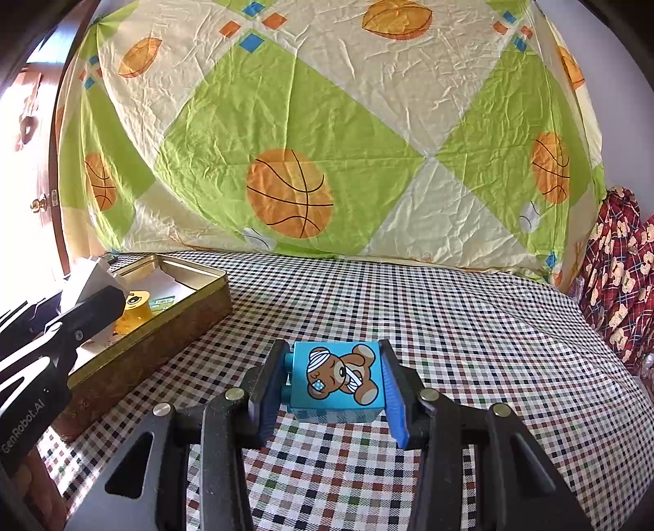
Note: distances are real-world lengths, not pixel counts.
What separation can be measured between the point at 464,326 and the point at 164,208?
0.596 metres

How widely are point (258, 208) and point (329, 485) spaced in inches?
16.21

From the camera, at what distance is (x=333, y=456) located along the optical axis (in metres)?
0.145

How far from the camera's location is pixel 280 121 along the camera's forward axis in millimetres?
353

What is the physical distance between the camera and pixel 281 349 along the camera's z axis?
0.107 m

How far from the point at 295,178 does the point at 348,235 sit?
0.443ft

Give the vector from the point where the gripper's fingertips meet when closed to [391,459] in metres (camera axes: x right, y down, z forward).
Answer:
(0.042, 0.090, 0.012)

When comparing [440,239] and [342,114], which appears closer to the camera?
[342,114]

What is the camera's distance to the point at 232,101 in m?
0.334

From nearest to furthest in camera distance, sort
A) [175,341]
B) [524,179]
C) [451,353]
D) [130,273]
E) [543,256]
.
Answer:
[175,341] < [451,353] < [130,273] < [524,179] < [543,256]

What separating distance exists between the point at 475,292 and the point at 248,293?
0.366 meters

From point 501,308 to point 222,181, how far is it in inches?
20.65

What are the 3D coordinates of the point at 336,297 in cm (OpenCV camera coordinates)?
(0.9, 2.3, 35.4)

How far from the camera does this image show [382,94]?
0.326 metres

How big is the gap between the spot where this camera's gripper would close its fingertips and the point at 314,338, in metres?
0.145

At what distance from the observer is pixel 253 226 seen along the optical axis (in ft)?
1.440

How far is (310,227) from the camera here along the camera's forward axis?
0.430 meters

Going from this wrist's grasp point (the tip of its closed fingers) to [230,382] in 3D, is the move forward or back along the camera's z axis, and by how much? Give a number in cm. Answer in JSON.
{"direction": "forward", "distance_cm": 7.2}

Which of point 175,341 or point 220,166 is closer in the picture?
point 175,341

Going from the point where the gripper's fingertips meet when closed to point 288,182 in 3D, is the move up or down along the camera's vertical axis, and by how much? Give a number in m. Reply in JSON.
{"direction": "up", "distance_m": 0.203}

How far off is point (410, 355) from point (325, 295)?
15.8cm

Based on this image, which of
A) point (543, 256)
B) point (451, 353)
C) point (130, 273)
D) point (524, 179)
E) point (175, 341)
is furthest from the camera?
point (543, 256)

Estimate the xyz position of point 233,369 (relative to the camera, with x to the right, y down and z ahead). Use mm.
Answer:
(-92, 84, 216)

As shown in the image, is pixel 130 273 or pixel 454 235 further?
pixel 454 235

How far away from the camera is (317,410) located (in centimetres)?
9.0

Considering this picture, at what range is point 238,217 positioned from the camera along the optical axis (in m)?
0.432

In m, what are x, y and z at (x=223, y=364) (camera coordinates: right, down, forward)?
(-0.105, 0.081, 0.221)
